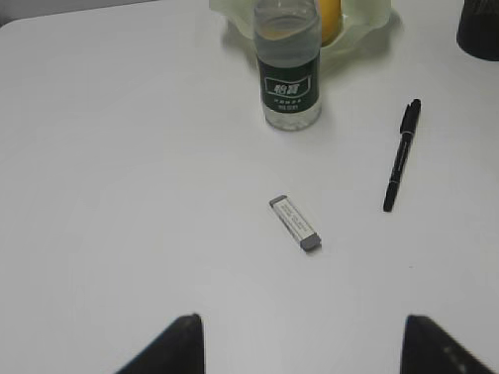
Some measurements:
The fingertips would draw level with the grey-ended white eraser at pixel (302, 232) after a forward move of 26.8 centimeters.
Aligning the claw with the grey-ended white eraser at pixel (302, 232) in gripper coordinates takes 0.6 centimeters to the right and 8.0 centimeters down.
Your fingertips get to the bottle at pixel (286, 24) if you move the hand 0.8 centimeters to the left, 7.8 centimeters up and 33.4 centimeters forward.
